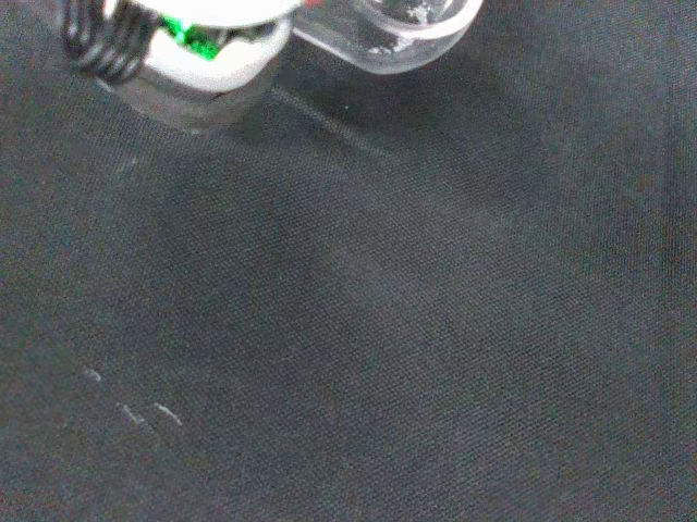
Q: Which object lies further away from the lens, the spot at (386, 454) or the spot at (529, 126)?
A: Looks like the spot at (529, 126).
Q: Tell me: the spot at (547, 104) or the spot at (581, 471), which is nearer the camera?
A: That's the spot at (581, 471).
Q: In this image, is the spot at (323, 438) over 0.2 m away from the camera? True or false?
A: false
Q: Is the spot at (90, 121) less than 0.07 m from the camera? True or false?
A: false
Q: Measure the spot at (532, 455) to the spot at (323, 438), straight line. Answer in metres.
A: Close to 0.041 m.
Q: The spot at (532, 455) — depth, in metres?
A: The depth is 0.131 m.
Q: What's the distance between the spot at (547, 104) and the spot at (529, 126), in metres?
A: I'd say 0.008 m.
